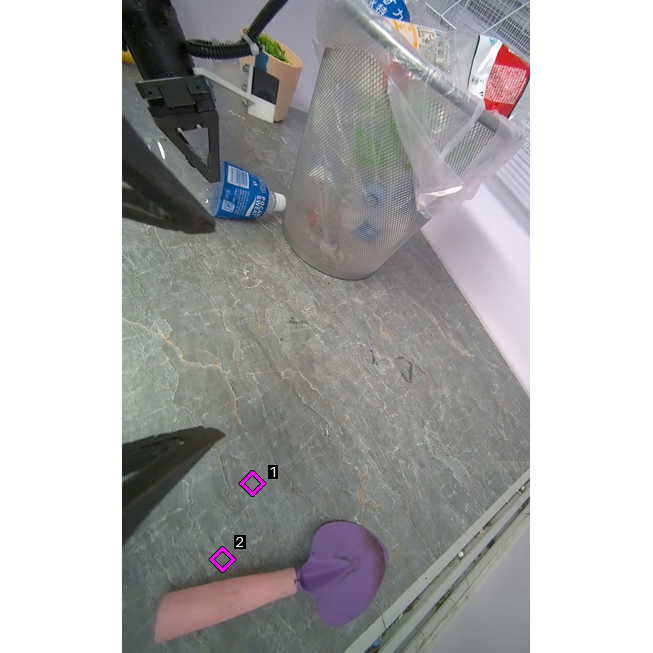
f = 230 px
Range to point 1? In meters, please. 0.247
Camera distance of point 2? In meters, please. 0.213
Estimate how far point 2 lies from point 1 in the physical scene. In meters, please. 0.061
